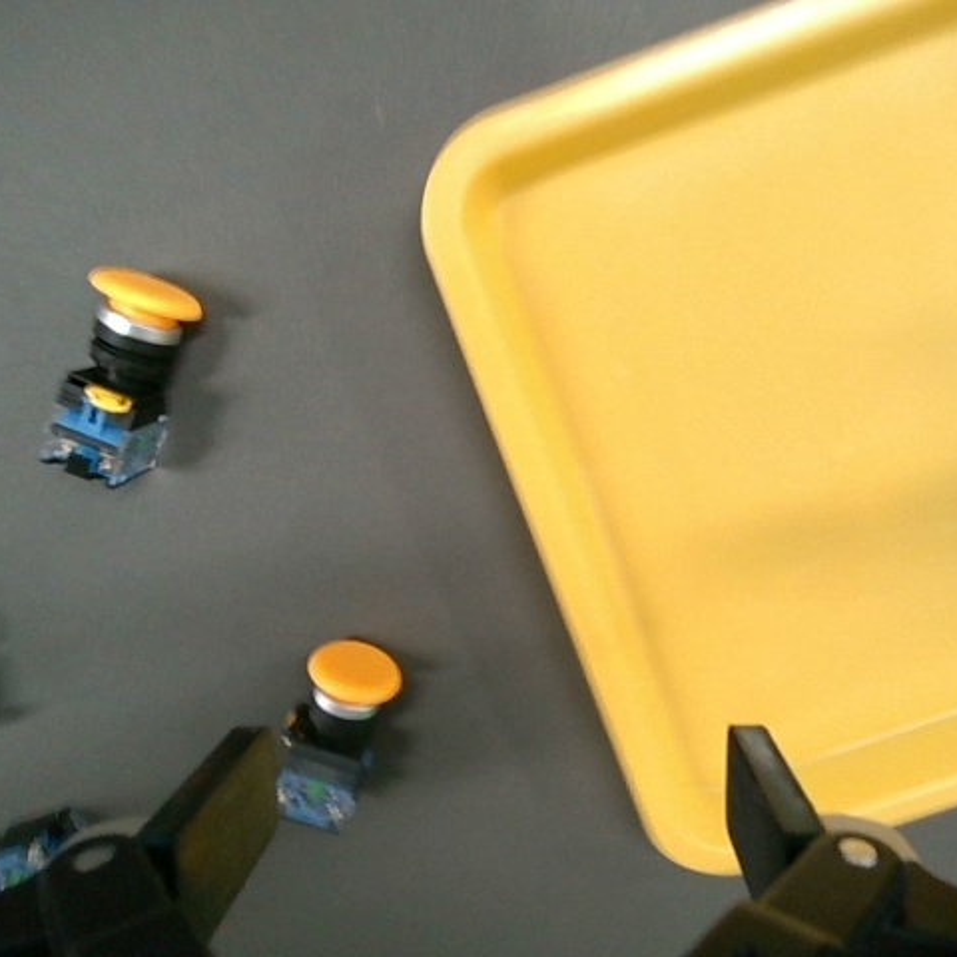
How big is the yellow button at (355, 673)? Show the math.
True span ≈ 4.0 cm
Edge pixels: (314, 653), (396, 694)
Apparent span = sqrt((396 - 314)^2 + (694 - 653)^2) = 92 px
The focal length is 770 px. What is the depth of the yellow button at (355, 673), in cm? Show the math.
Distance from the camera = focal length * true span / apparent span = 770 * 4.0 / 92 = 33.5 cm
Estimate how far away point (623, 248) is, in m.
0.304
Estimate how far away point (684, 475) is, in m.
0.328
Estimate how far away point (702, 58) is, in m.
0.264
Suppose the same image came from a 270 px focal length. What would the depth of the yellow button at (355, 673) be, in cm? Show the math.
Distance from the camera = focal length * true span / apparent span = 270 * 4.0 / 92 = 11.7 cm
